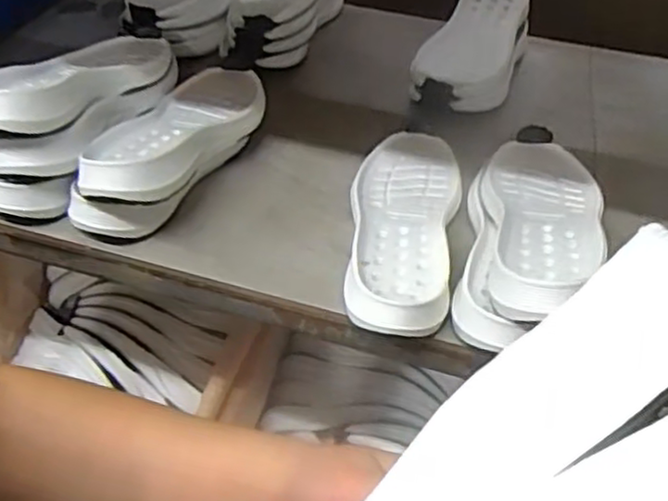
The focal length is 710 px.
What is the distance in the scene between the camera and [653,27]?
175.3 centimetres

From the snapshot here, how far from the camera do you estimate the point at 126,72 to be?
0.74 m

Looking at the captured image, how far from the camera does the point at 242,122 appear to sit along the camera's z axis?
0.73m

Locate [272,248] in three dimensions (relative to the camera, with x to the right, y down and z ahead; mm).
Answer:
(-58, -2, 675)

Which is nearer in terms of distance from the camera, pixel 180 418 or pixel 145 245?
pixel 180 418

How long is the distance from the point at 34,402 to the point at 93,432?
0.127ft

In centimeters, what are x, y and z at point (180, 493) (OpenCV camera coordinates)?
(-8.3, 13.1, 37.7)

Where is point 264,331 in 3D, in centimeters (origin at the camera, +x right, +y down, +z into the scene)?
(-11.2, 13.0, 114.2)

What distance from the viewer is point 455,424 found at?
9.48 inches

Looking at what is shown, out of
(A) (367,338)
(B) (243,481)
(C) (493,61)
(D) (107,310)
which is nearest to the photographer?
(B) (243,481)

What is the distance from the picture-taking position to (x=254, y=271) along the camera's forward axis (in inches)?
25.37

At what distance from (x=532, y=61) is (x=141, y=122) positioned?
0.57 metres

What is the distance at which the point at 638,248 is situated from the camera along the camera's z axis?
237 millimetres

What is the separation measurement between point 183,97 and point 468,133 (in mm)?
350

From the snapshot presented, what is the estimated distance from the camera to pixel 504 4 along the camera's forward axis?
0.97 m

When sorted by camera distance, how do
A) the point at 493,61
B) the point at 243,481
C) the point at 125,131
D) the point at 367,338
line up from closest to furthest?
the point at 243,481, the point at 367,338, the point at 125,131, the point at 493,61

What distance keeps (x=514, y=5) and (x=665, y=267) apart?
811 mm

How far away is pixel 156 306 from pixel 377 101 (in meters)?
0.52

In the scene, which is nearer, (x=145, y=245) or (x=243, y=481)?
(x=243, y=481)

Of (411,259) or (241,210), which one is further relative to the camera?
(241,210)

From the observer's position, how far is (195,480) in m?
0.38

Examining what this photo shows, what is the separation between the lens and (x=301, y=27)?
3.020 feet

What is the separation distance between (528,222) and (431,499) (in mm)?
446
